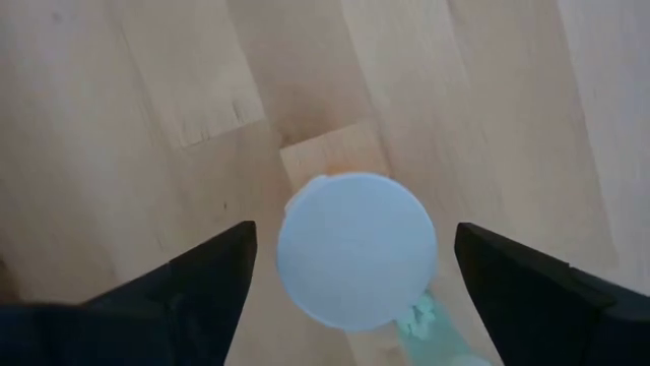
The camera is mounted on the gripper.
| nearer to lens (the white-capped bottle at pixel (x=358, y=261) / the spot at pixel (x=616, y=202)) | the white-capped bottle at pixel (x=358, y=261) |
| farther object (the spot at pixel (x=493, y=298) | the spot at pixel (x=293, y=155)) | the spot at pixel (x=293, y=155) |
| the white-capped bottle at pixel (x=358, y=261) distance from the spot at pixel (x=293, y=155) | 0.08 metres |
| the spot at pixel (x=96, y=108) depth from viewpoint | 0.15 metres |
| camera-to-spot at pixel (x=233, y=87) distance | 0.15 metres |
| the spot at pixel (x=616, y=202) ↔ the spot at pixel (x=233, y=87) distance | 0.20 metres |
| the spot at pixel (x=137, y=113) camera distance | 0.15 metres |
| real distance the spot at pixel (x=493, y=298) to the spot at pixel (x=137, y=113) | 0.16 metres |
